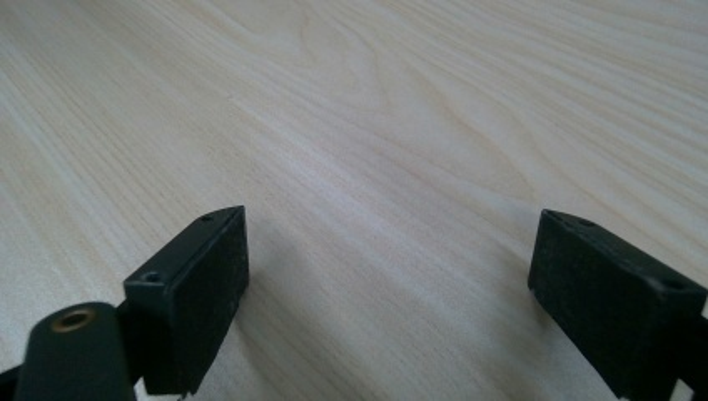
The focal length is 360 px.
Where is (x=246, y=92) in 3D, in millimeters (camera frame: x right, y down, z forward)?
(-40, -41, 138)

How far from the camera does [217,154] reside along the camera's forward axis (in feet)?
0.407

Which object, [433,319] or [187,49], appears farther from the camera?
[187,49]

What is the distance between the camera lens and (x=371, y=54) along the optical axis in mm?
147

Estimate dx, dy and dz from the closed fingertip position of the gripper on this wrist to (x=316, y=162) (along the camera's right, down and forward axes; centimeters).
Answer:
(-2.1, -2.1, 1.0)

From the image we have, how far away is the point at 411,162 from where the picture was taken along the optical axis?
12.2 cm

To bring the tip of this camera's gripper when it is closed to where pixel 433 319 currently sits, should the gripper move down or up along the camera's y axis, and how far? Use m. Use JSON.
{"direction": "down", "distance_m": 0.024}

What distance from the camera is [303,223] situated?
0.367 ft

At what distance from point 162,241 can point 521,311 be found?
0.347 ft

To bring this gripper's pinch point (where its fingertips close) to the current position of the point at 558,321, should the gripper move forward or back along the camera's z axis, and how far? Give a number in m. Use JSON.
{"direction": "back", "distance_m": 0.030}

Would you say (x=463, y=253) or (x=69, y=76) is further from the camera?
(x=69, y=76)

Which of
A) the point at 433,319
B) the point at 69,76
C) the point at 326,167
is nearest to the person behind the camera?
the point at 433,319

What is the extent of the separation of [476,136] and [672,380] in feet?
0.278

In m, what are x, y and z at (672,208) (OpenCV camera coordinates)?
(0.100, 0.002, 0.112)

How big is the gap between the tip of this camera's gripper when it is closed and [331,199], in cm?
1.8

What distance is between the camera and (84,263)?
0.349ft

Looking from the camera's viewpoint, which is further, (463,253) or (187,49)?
(187,49)

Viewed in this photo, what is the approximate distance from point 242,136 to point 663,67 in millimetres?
164

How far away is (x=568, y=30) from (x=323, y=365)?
6.41 inches

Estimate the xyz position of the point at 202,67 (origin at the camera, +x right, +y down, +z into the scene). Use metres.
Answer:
(-0.060, -0.054, 0.145)

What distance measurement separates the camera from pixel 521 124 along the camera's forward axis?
129 millimetres

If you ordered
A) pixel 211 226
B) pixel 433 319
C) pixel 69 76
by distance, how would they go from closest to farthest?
pixel 211 226 < pixel 433 319 < pixel 69 76

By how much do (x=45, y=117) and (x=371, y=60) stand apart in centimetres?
12.5

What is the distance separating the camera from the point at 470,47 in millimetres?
148

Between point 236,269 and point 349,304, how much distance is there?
3.4 cm

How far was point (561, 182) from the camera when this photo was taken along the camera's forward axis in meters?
0.118

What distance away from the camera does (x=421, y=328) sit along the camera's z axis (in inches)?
3.81
